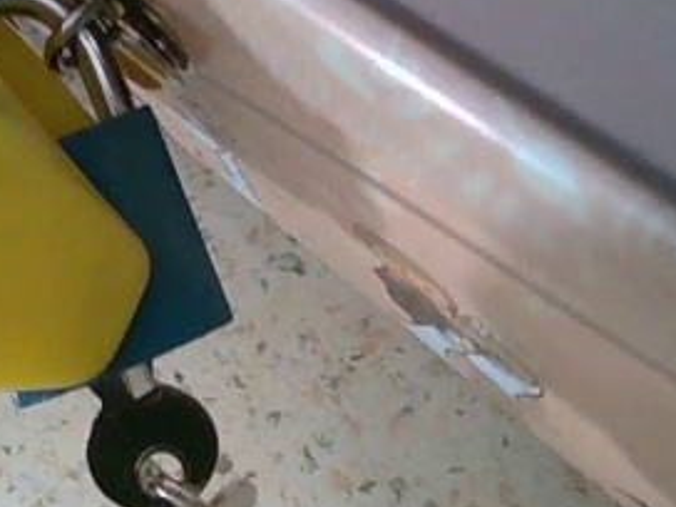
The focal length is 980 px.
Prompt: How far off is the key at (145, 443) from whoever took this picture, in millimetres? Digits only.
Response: 101

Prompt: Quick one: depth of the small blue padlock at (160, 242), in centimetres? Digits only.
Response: 9.5

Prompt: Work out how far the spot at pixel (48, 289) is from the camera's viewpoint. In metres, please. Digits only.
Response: 0.086

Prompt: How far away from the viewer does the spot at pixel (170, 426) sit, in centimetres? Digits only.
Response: 10.2

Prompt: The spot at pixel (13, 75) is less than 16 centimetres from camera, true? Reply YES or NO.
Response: YES

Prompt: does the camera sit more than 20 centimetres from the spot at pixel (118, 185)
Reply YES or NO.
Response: NO

